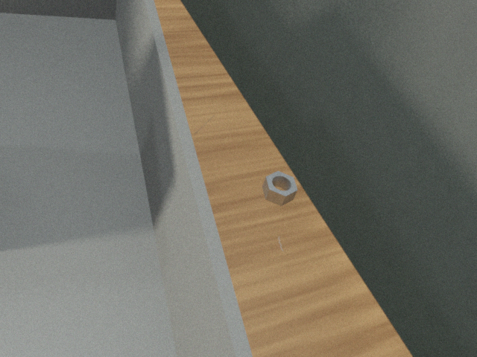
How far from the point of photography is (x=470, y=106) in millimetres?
398

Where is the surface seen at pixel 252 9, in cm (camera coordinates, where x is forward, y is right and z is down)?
(66.0, 1.7, -21.0)

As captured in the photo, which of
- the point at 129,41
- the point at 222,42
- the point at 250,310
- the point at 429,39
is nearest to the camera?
the point at 250,310

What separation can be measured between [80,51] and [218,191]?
135mm

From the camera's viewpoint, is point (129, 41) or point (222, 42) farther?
point (222, 42)

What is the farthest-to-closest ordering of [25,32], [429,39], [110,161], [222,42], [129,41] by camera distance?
1. [222,42]
2. [429,39]
3. [25,32]
4. [129,41]
5. [110,161]

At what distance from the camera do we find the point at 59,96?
303mm

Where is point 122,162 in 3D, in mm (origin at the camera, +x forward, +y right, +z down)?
(279, -61, -8)

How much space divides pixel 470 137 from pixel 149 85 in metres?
0.27

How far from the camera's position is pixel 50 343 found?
8.09 inches

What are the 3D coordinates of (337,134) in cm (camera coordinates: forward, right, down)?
(54.8, 10.2, -4.5)

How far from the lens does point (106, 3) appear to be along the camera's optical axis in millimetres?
358

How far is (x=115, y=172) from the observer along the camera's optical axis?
27.3cm

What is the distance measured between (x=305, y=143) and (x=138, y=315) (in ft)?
1.35

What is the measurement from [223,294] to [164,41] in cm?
12.8

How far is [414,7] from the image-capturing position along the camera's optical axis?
0.43 meters

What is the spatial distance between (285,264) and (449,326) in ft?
0.86

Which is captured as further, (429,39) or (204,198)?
(429,39)

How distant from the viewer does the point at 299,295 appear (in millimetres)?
250

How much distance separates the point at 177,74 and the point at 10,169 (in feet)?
0.42

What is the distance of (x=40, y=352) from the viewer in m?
0.20

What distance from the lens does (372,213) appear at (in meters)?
0.52
